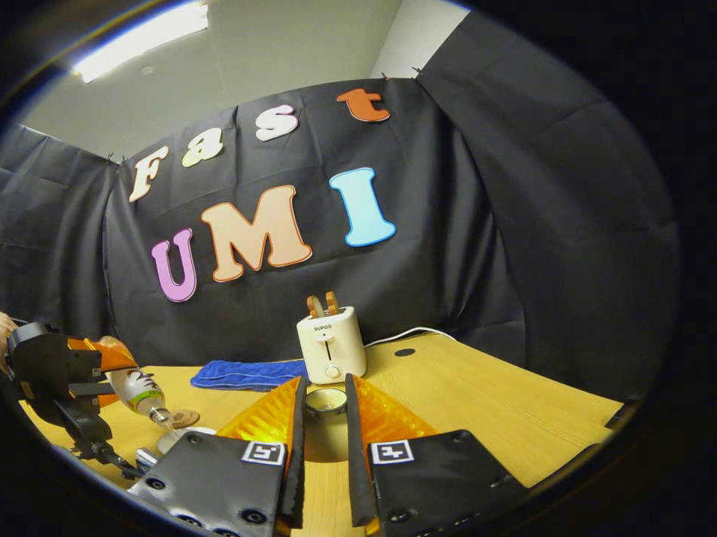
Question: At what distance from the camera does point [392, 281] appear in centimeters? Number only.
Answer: 75.1

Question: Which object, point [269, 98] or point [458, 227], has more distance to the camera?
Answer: point [269, 98]

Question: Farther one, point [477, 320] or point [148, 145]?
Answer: point [148, 145]

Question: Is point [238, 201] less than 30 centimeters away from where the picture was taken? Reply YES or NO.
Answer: NO

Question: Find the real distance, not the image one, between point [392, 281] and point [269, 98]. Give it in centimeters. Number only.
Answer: 139.0

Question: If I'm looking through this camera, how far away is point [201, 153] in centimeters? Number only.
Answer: 90.2

